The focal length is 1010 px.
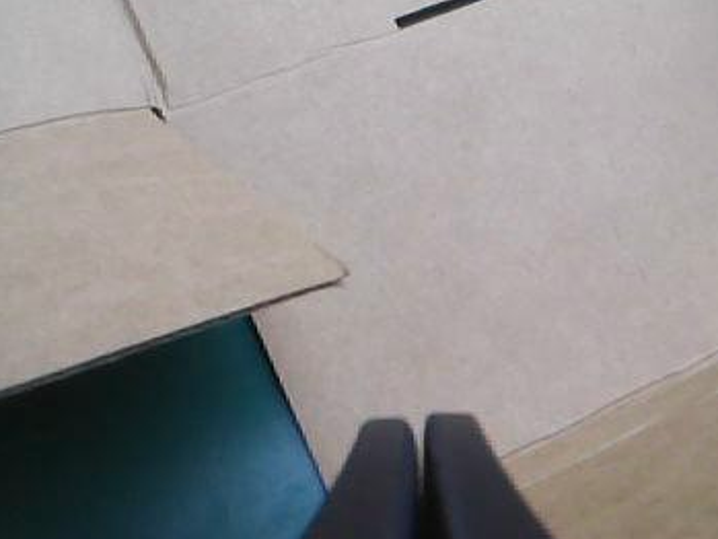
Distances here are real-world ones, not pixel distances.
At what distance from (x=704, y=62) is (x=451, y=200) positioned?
2.87 inches

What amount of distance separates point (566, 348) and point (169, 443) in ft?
0.274

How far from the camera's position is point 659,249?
0.734 feet

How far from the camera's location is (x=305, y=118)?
0.733 feet

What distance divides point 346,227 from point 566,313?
0.051m

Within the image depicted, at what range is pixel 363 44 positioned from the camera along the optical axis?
0.230 metres

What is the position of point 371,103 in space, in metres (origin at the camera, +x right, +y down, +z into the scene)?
(0.003, -0.037, 0.226)

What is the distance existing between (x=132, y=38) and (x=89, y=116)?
2.0cm

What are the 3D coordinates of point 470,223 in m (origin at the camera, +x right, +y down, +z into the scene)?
(0.024, -0.010, 0.221)

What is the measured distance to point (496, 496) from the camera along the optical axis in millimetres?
96

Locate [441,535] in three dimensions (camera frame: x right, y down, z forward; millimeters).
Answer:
(7, 24, 93)

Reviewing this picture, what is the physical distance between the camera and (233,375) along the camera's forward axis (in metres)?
0.207

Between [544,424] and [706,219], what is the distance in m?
0.062

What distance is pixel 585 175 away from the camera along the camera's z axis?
227mm

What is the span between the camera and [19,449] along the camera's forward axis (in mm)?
199

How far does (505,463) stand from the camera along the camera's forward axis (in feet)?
0.677

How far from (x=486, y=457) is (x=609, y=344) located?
12.0cm

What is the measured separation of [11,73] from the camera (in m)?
0.219
